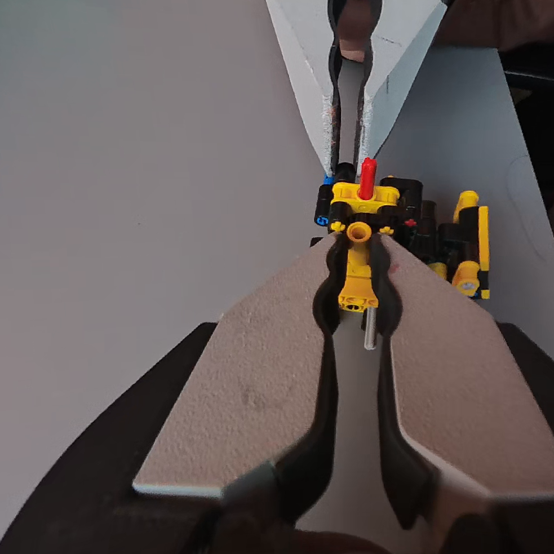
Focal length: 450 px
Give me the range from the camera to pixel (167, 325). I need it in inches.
7.6 inches
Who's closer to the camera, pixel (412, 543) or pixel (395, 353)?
pixel (395, 353)
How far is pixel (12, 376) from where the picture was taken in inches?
7.3 inches
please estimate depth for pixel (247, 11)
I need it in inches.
11.4 inches
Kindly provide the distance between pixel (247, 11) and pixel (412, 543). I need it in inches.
11.7 inches
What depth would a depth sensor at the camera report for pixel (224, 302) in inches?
7.7 inches
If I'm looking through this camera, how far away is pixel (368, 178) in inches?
5.7 inches
